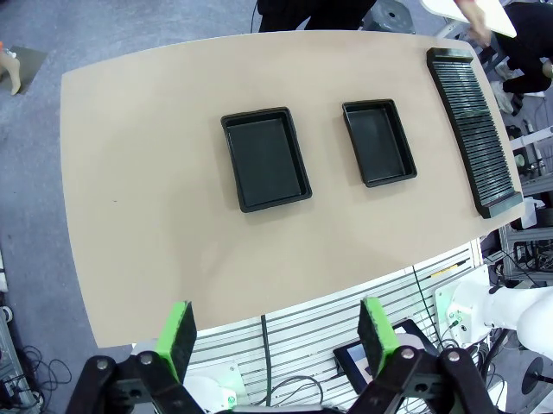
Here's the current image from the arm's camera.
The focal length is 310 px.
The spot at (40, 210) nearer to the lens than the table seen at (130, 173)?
No
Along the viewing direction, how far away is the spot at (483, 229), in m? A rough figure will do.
0.71 metres from the camera.
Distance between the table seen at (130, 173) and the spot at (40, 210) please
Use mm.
About 1148 millimetres.
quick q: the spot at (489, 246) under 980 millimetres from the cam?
No
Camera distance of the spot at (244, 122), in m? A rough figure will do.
About 0.60 metres.
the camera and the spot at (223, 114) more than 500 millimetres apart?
Yes
